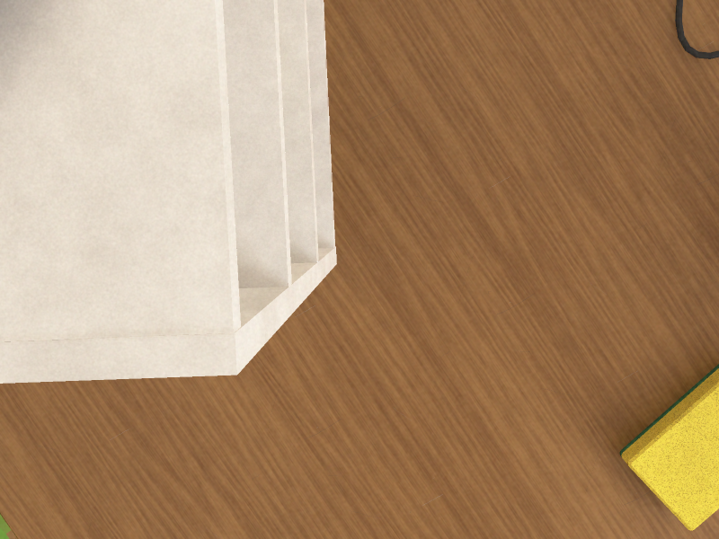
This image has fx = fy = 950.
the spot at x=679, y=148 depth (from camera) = 74.1 cm
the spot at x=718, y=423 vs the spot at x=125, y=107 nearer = the spot at x=125, y=107
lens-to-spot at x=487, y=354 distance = 76.3 cm
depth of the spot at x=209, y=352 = 31.2 cm
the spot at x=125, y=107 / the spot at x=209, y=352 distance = 8.4 cm
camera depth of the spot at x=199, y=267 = 31.0 cm
